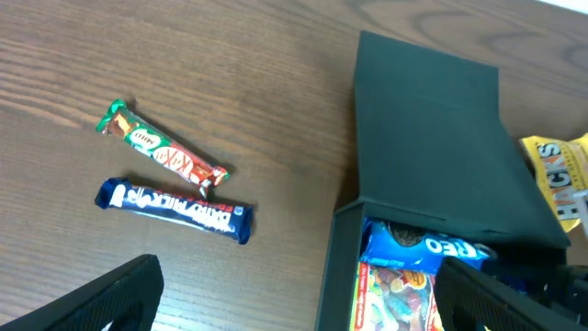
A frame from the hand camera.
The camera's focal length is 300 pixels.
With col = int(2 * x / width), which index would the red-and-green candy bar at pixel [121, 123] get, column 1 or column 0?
Column 0.
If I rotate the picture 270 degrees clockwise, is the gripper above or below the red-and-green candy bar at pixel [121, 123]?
Above.
